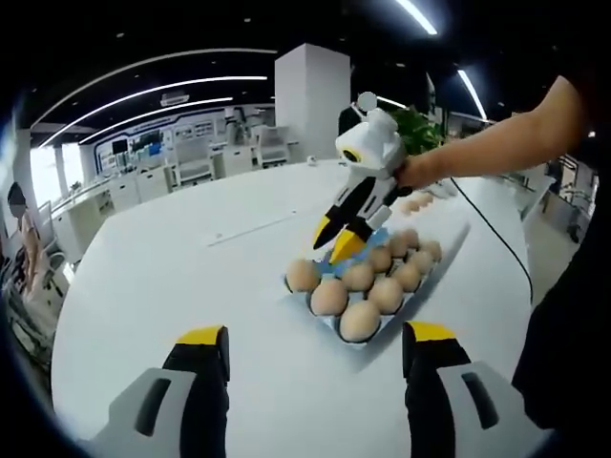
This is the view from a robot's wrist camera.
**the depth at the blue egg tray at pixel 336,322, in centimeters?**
Somewhere near 20.4 cm.

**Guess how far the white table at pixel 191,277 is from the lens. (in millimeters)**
I'd estimate 307 mm.

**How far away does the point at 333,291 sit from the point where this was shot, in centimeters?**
Roughly 22.4 cm from the viewpoint.

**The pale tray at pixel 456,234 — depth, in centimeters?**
About 42.4 cm from the camera.

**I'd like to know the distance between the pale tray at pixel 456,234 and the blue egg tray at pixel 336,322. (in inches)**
16.6 in or so.

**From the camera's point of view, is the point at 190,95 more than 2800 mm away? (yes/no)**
Yes

